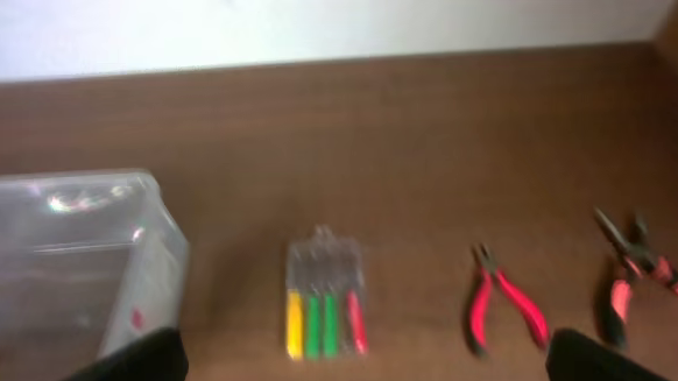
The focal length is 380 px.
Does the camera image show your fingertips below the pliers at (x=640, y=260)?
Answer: Yep.
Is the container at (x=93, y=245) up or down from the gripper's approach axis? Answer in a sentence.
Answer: To aim directly at the container at (x=93, y=245), the end effector must shift, in its own frame, down.
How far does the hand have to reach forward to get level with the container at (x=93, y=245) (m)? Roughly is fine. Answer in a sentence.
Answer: Along the gripper's pointing direction, the container at (x=93, y=245) lies ahead of the fingertips by 0.27 m.
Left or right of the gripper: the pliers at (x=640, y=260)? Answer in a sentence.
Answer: Horizontally, the pliers at (x=640, y=260) is offset from the gripper to the right.
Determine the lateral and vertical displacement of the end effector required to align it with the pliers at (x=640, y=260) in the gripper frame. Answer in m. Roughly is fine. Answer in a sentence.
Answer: Aligning the claw with the pliers at (x=640, y=260) in the gripper's own frame takes 0.28 m right and 0.14 m down.
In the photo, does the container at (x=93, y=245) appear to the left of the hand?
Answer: yep
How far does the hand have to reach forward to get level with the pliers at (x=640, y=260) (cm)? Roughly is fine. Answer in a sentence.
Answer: Projected onto the approach axis, the distance from the fingertips to the pliers at (x=640, y=260) comes to 26 cm.
